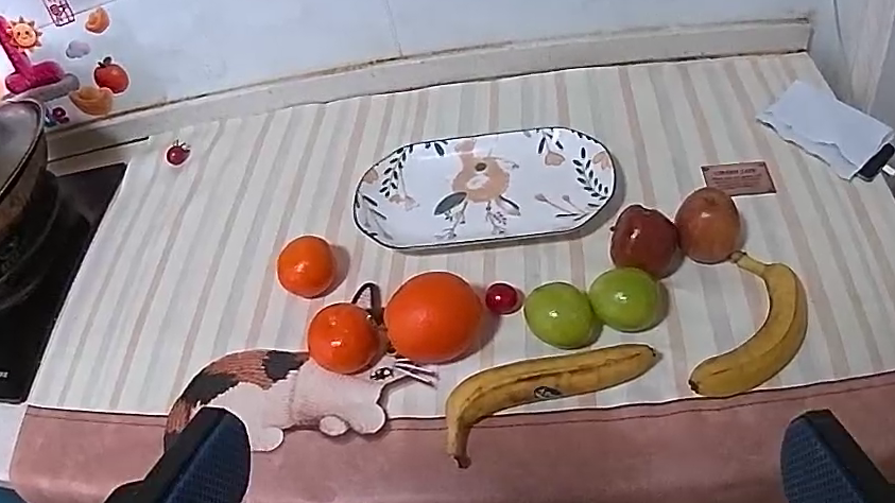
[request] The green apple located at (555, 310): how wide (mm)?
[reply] Approximately 54 millimetres.
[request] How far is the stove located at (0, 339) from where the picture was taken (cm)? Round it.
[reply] Roughly 64 centimetres.
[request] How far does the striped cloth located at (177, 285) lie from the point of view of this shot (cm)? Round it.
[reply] Roughly 67 centimetres.
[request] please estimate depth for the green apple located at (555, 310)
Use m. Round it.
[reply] The green apple located at (555, 310) sits about 0.54 metres away.
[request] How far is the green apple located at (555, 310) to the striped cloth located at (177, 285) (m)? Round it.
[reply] It's about 0.43 metres.
